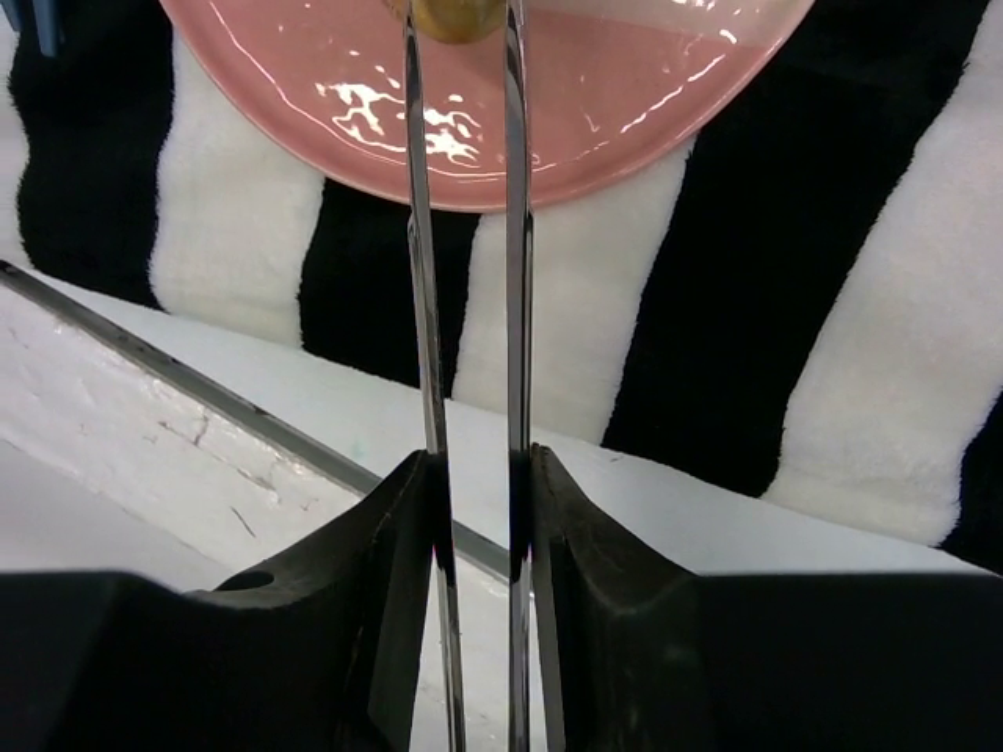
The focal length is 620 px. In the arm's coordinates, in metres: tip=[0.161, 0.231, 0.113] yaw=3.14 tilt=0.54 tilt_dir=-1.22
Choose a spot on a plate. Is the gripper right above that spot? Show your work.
Plate: at (629, 74)
Going straight down, the gripper lands at: (534, 356)
Gap right in the image ≈ 0.028 m
Gap up in the image ≈ 0.089 m
Image right, in the arm's axes = (cos(yaw), sin(yaw)) = (cos(3.14), sin(3.14)) = (-1.000, 0.002)
Image up, in the arm's axes = (-sin(yaw), cos(yaw)) = (-0.002, -1.000)
Move = gap right × image right + gap up × image up = 0.028 × (-1.000, 0.002) + 0.089 × (-0.002, -1.000) = (-0.028, -0.089) m
Goal = tip + move = (0.161, 0.231) + (-0.028, -0.089) = (0.133, 0.142) m
Distance to move = √((-0.028)² + (-0.089)²) = 0.093 m
Lined up (within 0.02 m)? 0.093 ≥ 0.02, so no
